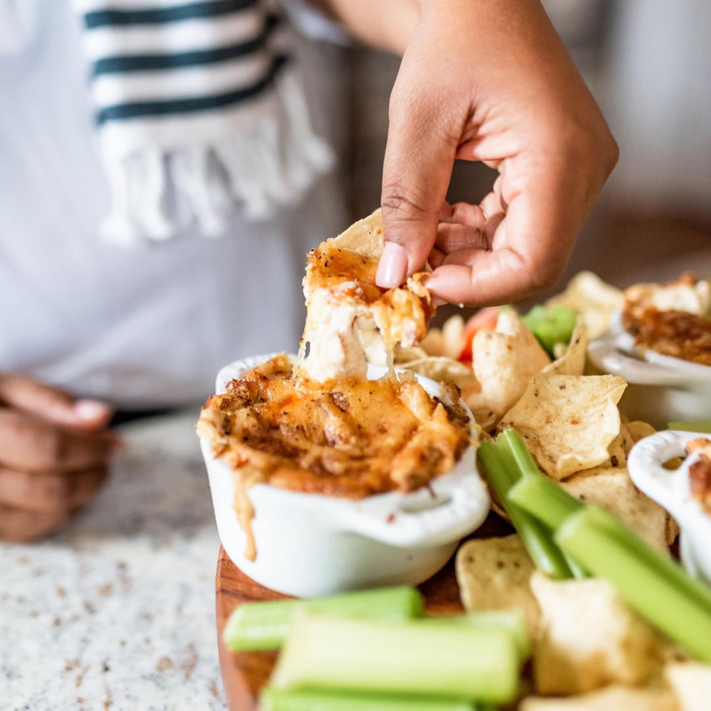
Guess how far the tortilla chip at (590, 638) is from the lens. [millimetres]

around 335 millimetres

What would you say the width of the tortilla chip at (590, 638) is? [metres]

around 0.051 metres

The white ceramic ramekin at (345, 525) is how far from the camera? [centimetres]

around 35.0 centimetres

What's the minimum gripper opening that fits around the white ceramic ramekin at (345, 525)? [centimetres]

around 9.4 centimetres

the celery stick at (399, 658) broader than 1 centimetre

yes

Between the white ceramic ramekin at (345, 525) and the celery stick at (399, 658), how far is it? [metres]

around 0.052 metres

